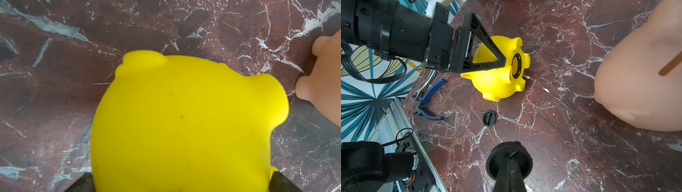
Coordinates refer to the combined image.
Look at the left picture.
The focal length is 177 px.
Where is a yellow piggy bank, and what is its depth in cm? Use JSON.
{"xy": [180, 141], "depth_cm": 7.1}
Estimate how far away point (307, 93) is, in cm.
20.8
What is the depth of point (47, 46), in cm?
12.2
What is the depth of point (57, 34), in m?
0.123
